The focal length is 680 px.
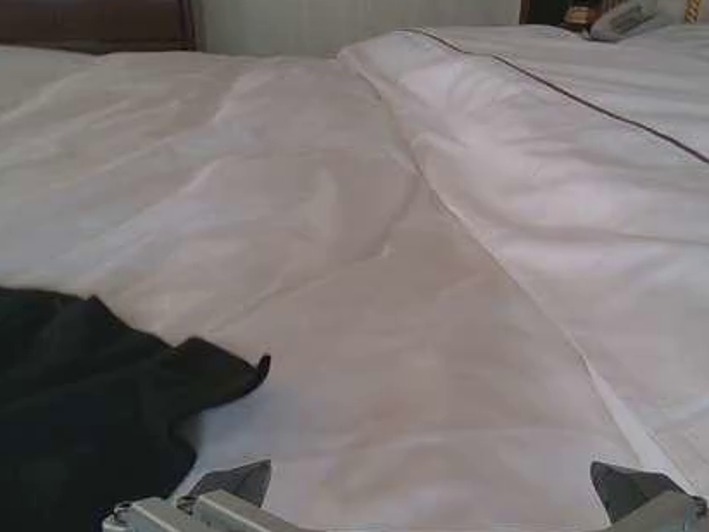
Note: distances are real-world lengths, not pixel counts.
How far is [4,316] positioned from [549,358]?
0.327m

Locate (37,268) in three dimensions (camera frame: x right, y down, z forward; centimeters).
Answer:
(-23.5, 0.3, 51.7)

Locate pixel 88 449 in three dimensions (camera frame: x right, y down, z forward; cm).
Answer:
(-12.1, 8.4, 31.0)

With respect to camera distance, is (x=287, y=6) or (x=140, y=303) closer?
(x=140, y=303)

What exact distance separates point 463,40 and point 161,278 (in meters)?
0.757

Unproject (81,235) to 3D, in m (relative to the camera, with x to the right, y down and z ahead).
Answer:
(-0.220, -0.023, 0.565)

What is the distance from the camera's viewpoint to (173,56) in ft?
4.743

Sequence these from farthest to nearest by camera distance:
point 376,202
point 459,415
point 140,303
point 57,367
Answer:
1. point 376,202
2. point 140,303
3. point 57,367
4. point 459,415

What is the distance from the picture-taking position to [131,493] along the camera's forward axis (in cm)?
29.0

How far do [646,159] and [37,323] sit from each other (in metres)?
0.435

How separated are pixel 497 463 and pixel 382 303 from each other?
14.7 cm

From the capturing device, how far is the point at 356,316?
1.344ft

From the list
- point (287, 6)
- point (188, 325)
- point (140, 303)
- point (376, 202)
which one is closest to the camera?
point (188, 325)

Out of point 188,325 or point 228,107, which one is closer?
point 188,325

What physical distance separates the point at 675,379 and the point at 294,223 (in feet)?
1.154

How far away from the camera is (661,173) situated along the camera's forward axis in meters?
0.470

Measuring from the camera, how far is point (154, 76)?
1.170m

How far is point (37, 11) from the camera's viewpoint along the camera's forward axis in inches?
110.37

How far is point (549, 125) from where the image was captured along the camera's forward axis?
62.0cm

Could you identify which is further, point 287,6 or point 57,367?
point 287,6

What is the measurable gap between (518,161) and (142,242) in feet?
1.083

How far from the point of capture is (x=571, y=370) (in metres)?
0.373

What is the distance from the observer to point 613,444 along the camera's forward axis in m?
0.320
